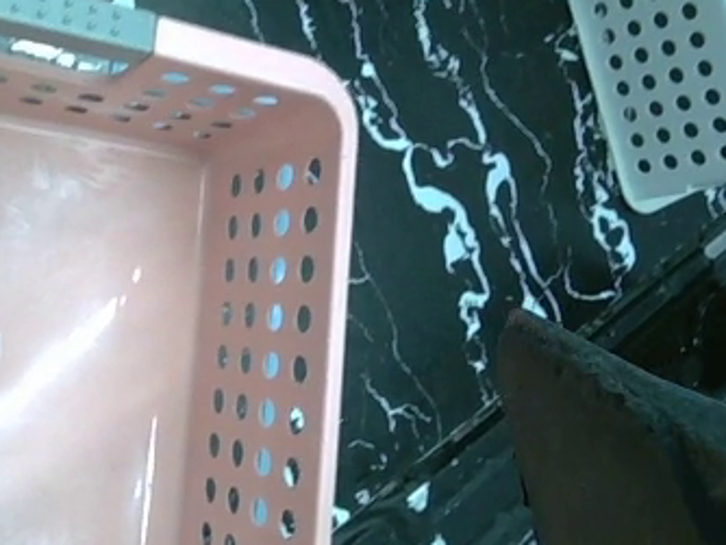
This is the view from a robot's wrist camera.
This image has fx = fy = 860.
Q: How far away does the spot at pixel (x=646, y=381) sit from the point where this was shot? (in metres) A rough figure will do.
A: 0.11 metres
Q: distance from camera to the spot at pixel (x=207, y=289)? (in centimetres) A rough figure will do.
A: 31 centimetres
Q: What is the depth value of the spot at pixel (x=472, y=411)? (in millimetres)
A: 434 millimetres
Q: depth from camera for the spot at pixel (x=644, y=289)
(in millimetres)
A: 510 millimetres
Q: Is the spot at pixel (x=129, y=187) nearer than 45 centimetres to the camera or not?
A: yes
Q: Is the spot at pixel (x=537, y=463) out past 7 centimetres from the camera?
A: yes
